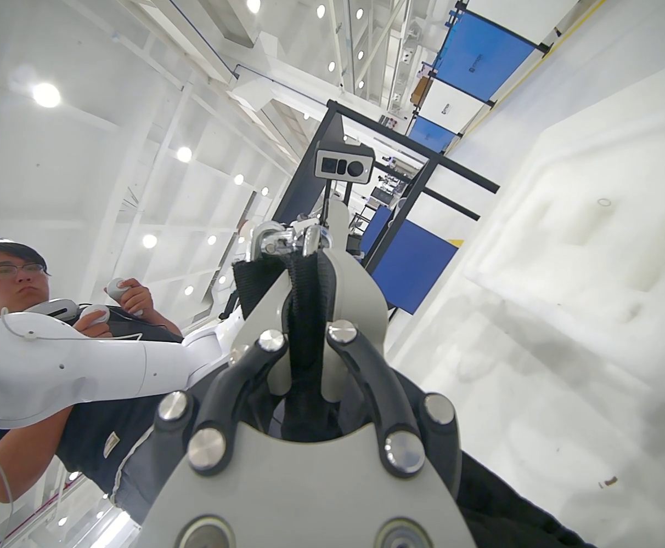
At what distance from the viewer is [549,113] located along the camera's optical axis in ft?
5.711

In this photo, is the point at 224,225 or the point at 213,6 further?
the point at 224,225

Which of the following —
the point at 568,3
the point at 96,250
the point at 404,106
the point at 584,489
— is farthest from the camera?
the point at 404,106

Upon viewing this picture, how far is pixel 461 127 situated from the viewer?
377.5 cm

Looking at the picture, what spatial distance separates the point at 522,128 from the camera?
2080 mm

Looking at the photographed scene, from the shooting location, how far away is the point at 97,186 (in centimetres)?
290.5

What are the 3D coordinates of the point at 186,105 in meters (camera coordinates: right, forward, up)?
(-2.019, 3.407, 2.348)

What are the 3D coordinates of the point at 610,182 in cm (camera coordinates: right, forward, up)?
(26.0, 22.9, 8.5)

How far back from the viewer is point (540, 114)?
73.95 inches

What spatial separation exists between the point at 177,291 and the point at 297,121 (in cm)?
404.1

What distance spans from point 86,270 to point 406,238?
401.8cm

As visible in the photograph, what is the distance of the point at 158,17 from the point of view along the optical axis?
242.7cm

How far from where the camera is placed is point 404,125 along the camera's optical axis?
467.3 centimetres

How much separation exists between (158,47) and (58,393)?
413.9 centimetres

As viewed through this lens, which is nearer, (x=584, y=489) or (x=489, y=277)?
(x=584, y=489)

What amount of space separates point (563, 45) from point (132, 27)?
13.998ft

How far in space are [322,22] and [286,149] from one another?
7.078ft

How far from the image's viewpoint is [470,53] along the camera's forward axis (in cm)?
268.1

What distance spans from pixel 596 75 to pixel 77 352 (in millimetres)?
2525

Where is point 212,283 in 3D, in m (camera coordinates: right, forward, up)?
(-2.724, 5.928, -0.183)

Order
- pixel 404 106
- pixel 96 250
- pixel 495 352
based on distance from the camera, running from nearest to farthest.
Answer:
pixel 495 352 < pixel 96 250 < pixel 404 106

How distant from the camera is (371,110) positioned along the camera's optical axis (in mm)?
3812
